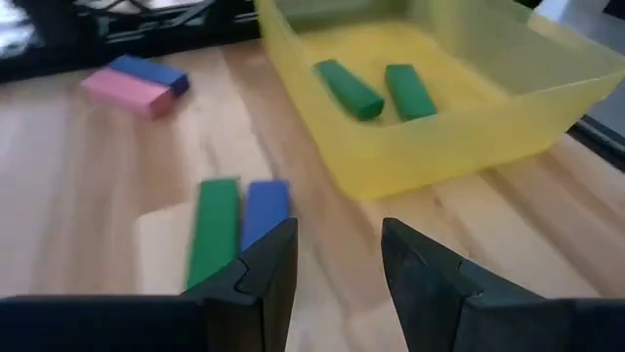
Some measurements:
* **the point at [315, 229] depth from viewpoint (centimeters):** 18.7
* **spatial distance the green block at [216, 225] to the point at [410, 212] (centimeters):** 11.6
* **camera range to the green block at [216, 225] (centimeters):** 17.3
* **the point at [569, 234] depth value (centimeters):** 18.6
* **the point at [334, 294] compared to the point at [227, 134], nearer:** point at [334, 294]
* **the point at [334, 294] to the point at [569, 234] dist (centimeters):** 14.6
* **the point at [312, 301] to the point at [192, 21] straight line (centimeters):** 30.1
